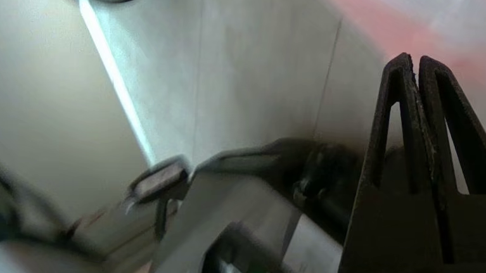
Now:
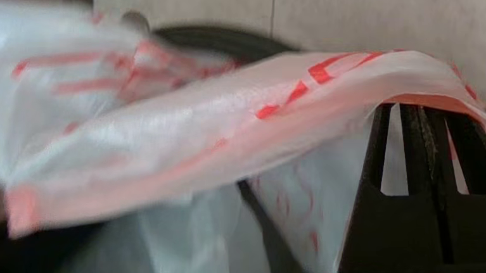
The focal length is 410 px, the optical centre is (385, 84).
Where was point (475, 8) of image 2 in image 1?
out of view
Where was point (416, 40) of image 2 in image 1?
out of view
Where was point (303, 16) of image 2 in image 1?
out of view
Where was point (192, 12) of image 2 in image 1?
out of view
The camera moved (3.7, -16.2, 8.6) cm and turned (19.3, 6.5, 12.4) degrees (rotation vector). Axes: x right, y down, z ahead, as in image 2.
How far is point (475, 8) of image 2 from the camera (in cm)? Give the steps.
In image 1: out of view, so can't triangulate
Depth by eye ≈ 38.8 cm
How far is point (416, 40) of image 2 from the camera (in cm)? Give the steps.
In image 1: out of view, so can't triangulate
Depth by eye ≈ 41.1 cm
